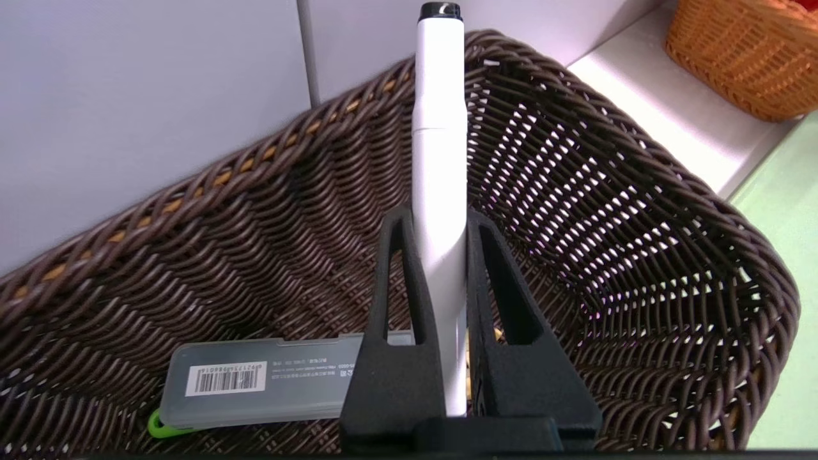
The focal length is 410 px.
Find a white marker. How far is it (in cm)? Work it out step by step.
Location: (439, 160)
Edges: (412, 209), (466, 209)
Apparent size = 466 − 412 = 54 px
Actual size ≈ 2.1 cm
Distance = focal length × actual size ÷ apparent size = 410 × 2.1 ÷ 54 = 15.9 cm
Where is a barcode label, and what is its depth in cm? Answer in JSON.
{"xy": [255, 380], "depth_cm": 18.9}
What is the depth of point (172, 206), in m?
0.156
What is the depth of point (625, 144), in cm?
19.3
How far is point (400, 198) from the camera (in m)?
0.258
